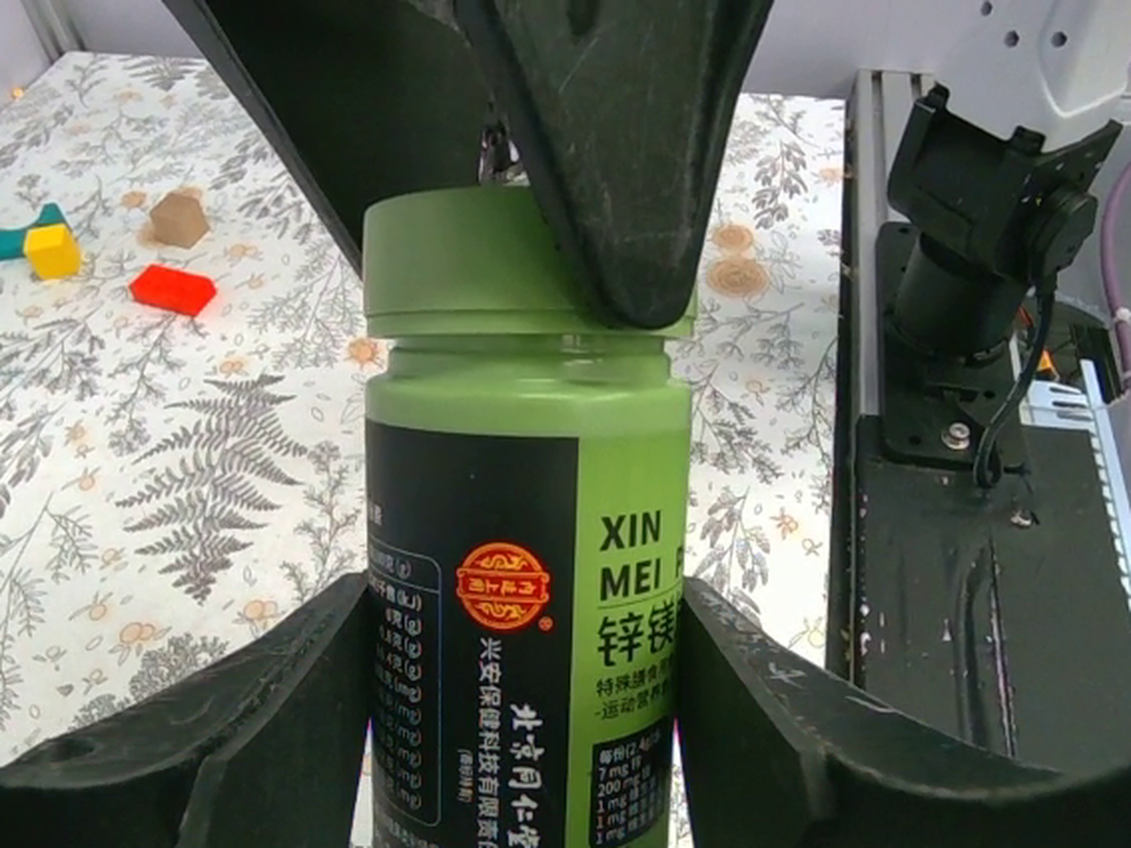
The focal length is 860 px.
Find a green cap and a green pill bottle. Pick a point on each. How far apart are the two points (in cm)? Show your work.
Green cap: pixel (463, 264), depth ≈ 10.6 cm
Green pill bottle: pixel (527, 400), depth ≈ 10.7 cm
Difference in the image plane ≈ 1.9 cm
Depth difference = 10.7 − 10.6 = 0.1 cm
Distance = √(difference in the image plane² + depth difference²) = √(1.9² + 0.1²) = 1.9 cm
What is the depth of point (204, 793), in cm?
7.0
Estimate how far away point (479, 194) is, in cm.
10.4
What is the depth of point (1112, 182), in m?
0.585
